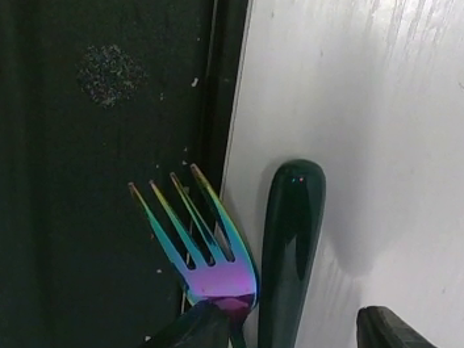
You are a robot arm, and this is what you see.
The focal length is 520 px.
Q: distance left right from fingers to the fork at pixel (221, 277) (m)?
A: left by 0.021 metres
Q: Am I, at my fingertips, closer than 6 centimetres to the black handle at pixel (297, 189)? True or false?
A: true
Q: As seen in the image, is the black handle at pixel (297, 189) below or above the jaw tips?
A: above
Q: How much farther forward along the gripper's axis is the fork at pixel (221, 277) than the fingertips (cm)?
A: 1.1 centimetres
